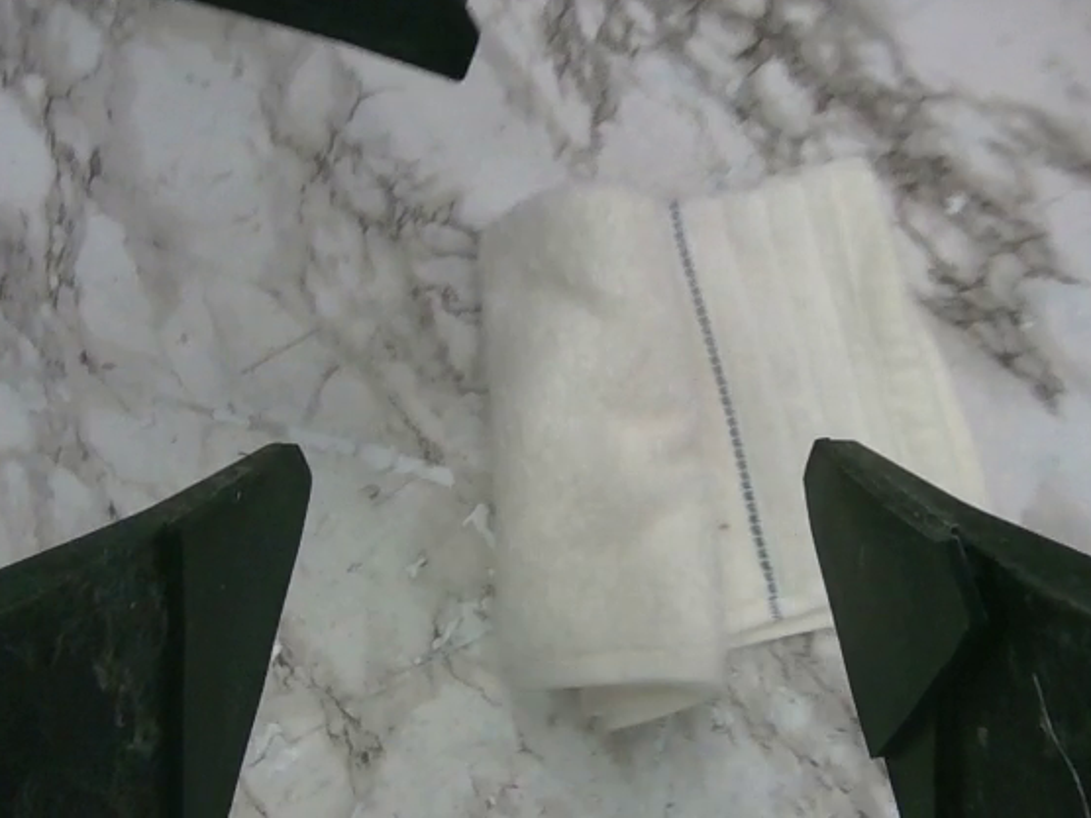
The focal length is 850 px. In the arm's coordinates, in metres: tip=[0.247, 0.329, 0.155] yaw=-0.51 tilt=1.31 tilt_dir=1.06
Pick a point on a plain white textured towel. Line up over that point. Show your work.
Plain white textured towel: at (703, 328)
Going straight down, the gripper lands at: (565, 565)
Gap right in the picture ~ 0.047 m
Gap up in the picture ~ 0.086 m
Picture right, in the arm's axes = (cos(yaw), sin(yaw)) = (cos(-0.51), sin(-0.51)) = (0.873, -0.488)
Picture up, in the arm's axes = (-sin(yaw), cos(yaw)) = (0.488, 0.873)
Move = gap right * picture right + gap up * picture up = 0.047 * (0.873, -0.488) + 0.086 * (0.488, 0.873) = (0.083, 0.052) m
Target = tip + move = (0.247, 0.329) + (0.083, 0.052) = (0.330, 0.381) m
Length of the move = sqrt(0.083**2 + 0.052**2) = 0.098 m
Lined up before moving (within 0.02 m)? 0.098 >= 0.02, so no
